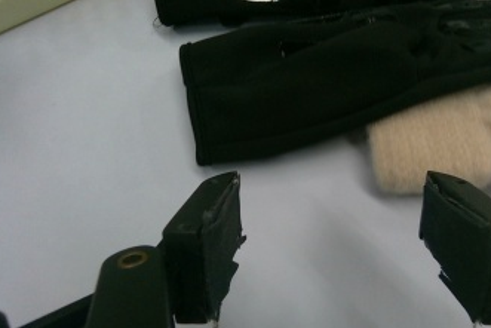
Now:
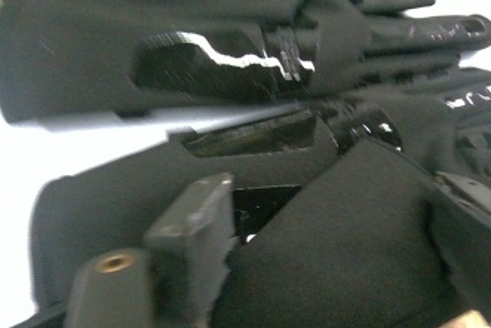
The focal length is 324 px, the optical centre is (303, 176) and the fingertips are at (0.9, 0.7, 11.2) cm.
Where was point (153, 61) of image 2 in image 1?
out of view
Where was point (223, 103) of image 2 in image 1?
[285, 11]
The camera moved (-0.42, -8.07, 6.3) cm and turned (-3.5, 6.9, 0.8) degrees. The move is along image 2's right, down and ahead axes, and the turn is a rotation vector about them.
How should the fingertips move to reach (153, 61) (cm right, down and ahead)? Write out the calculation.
In image 1: out of view, so can't triangulate
Depth ≈ 11.8 cm
Right of the camera = (x - centre x) × depth / focal length = (153 - 303) × 11.8 / 324 = -5.5 cm
Down from the camera = (y - centre y) × depth / focal length = (61 - 176) × 11.8 / 324 = -4.2 cm
Offset = (right, down, depth) - fingertips = (-5.5, -4.2, 11.8) - (0.9, 0.7, 11.2) = (-6.4, -4.9, 0.6) cm
Between the fingers? no
